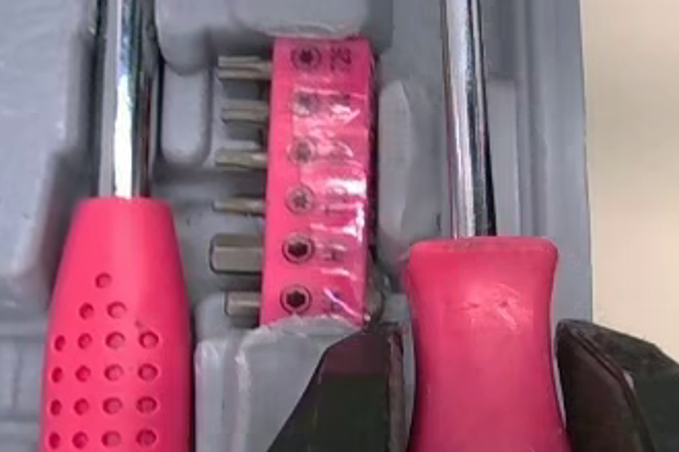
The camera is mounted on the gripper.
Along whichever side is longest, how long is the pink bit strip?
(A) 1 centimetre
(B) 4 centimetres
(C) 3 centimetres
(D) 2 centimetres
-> B
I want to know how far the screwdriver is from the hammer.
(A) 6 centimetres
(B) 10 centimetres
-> A
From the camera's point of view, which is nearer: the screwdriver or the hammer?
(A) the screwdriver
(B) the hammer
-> A
